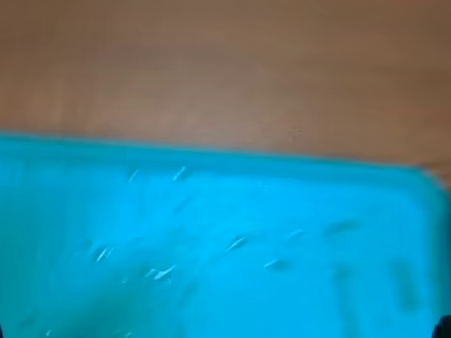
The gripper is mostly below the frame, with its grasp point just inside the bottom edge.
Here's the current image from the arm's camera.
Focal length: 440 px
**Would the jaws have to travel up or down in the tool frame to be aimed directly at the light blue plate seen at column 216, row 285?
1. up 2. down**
2. down

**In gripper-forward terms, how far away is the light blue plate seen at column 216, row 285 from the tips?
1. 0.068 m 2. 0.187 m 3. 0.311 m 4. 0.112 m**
2. 0.187 m

